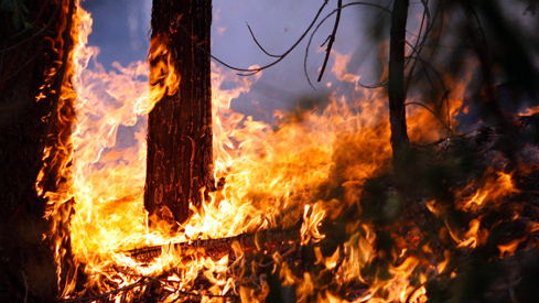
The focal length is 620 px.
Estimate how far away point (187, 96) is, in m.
3.573
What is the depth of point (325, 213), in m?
1.560
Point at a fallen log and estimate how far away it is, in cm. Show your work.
Position in the image: (221, 242)
Endpoints: (121, 251), (298, 234)
Size in pixels = sqrt((298 - 121)^2 + (251 - 234)^2) = 178 px
Physical size: about 90.0 cm
Depth = focal length * physical size / size in pixels = 620 * 90.0 / 178 = 313.5 cm
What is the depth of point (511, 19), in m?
1.436
